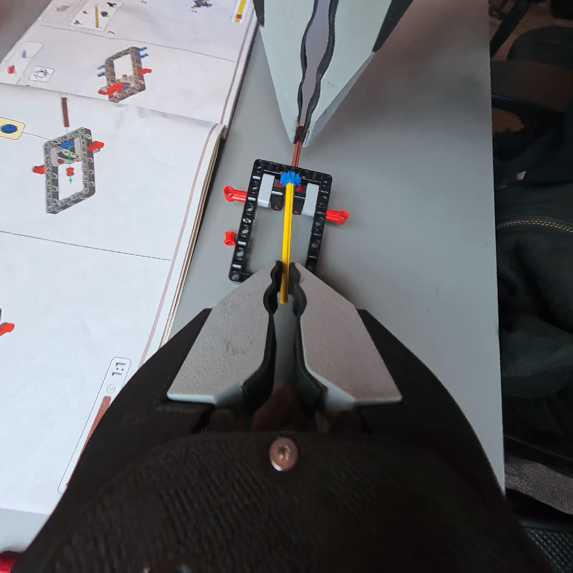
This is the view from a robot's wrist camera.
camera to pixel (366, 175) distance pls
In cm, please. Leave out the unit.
21.0
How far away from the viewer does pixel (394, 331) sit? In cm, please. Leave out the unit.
16.6
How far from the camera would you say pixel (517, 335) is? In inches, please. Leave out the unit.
6.3
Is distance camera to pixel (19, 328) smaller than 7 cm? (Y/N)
N
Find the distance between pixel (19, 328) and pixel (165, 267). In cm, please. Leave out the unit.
8.6
